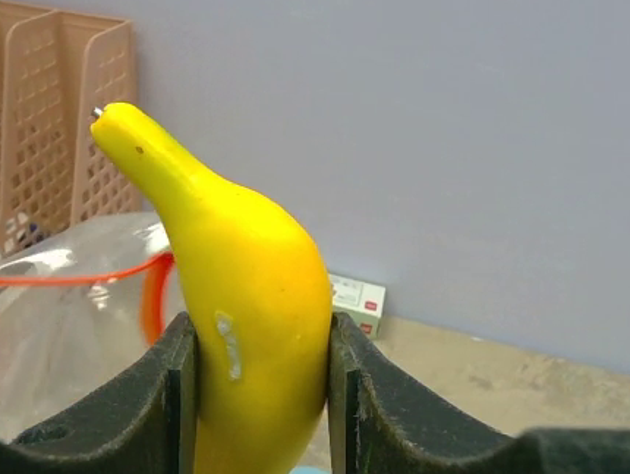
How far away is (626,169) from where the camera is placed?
54.4cm

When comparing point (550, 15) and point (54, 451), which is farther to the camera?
point (550, 15)

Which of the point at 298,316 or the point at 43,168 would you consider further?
the point at 43,168

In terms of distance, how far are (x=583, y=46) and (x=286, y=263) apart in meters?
0.479

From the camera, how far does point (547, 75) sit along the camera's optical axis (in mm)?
523

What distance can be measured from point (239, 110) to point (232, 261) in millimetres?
503

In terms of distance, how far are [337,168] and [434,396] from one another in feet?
1.708

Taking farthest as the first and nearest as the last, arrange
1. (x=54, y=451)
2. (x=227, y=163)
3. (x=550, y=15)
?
(x=227, y=163) > (x=550, y=15) > (x=54, y=451)

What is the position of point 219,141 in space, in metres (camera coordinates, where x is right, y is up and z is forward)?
(-0.104, 0.102, 0.619)

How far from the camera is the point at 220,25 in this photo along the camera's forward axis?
0.563 m

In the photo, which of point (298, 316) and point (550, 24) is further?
point (550, 24)

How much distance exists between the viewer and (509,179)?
0.571m

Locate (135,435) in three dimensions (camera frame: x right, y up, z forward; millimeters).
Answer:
(-23, -25, 71)

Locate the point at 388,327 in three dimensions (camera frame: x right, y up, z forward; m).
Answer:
(0.081, -0.101, 0.645)

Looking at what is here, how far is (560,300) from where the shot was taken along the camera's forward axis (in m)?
0.616

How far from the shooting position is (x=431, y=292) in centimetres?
64.6

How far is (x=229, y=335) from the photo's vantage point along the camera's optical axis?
120 mm

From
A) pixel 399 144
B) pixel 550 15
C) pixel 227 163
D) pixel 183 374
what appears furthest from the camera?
pixel 227 163

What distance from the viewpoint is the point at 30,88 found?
1.842 ft

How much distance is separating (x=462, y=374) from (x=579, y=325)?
13.9 cm

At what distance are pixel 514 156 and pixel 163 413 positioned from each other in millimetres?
528

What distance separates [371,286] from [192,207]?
1.769 feet

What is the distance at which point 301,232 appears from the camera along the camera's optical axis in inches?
5.08
